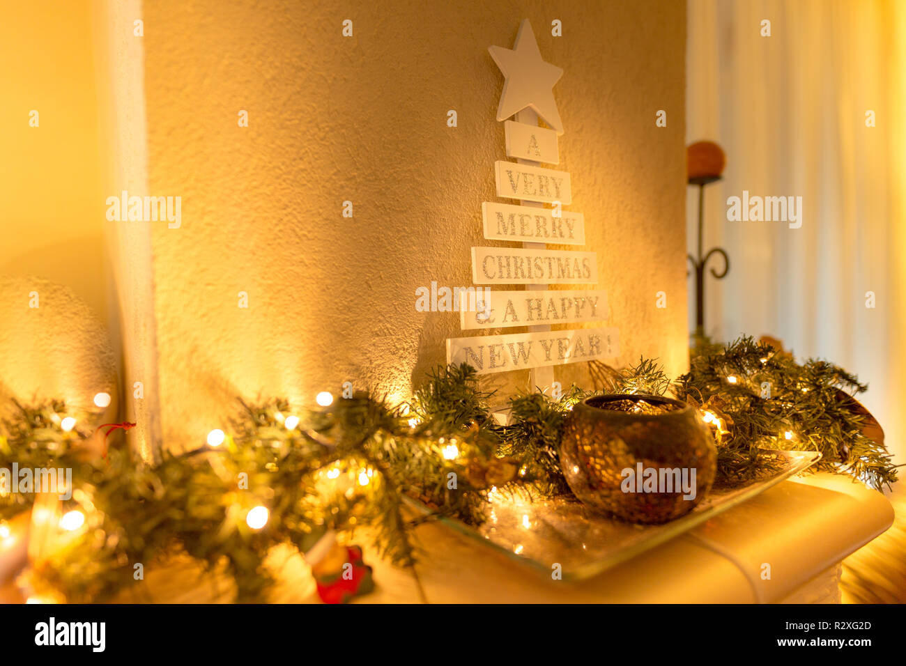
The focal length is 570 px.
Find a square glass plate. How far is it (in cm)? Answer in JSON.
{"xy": [592, 530], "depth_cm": 36.5}
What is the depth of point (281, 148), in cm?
43.1
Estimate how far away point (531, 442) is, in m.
0.43
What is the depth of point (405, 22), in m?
0.49
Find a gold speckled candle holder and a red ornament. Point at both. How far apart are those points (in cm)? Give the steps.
Gold speckled candle holder: pixel (631, 446), depth ≈ 34.5 cm
Red ornament: pixel (343, 577), depth ≈ 32.6 cm
Offset across the image ≈ 18.5 cm
Depth offset = 34.5 − 32.6 = 1.9 cm
Straight-line distance = √(offset across the image² + depth offset²) = √(18.5² + 1.9²) = 18.6 cm
